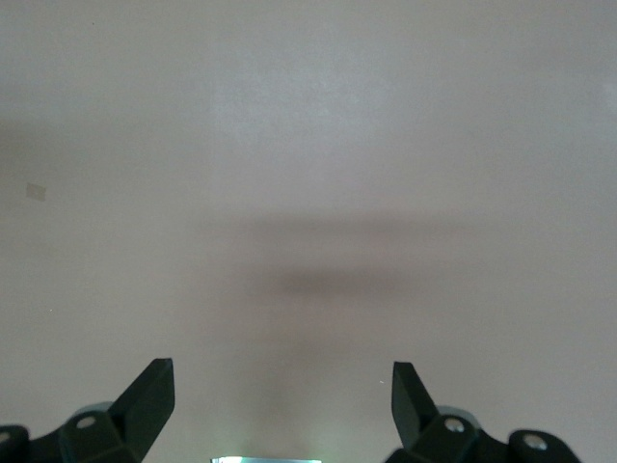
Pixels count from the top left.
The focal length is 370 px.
Question: Say how much deeper point (288, 408) sits than point (285, 90).
Answer: 4.0 inches

Question: Where along the depth axis is point (144, 365), counting from the camera?
Answer: 24.4 inches

Question: Distance between point (144, 365) and point (346, 69) please
Answer: 22.3 inches

Question: At what distance from the camera does point (346, 69) appear?
Answer: 20.5 inches

Question: Distance between point (175, 222) and point (415, 42) please
Answer: 17.1 inches

Question: the camera and point (415, 42) more than 11 inches apart? Return a boolean.
Answer: true

Question: Say the depth of point (175, 222).
Answer: 22.5 inches

